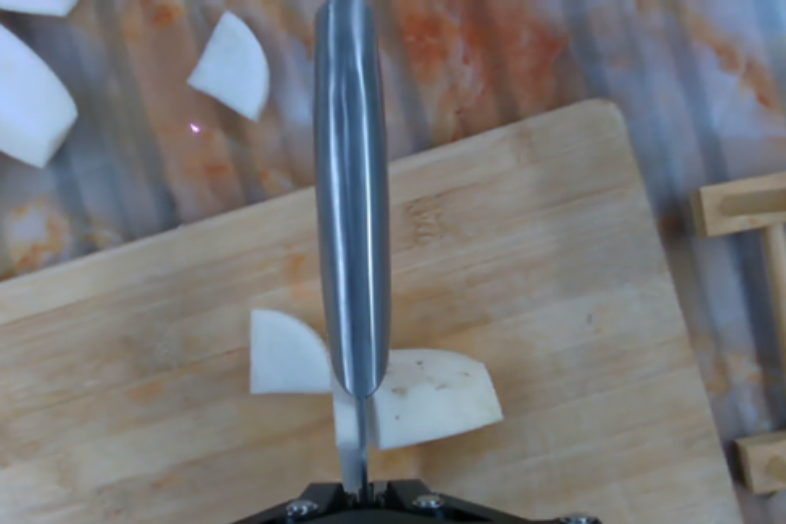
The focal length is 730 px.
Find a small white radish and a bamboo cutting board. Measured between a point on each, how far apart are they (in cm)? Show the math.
Small white radish: pixel (230, 73), depth: about 32.6 cm
Bamboo cutting board: pixel (97, 437), depth: about 32.0 cm
Offset across the image: about 17.0 cm
Depth offset = 32.6 - 32.0 = 0.6 cm
Straight-line distance = sqrt(offset across the image^2 + depth offset^2) = sqrt(17.0^2 + 0.6^2) = 17.0 cm
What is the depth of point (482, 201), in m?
0.312
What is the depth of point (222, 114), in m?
0.330
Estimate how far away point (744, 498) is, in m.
0.327
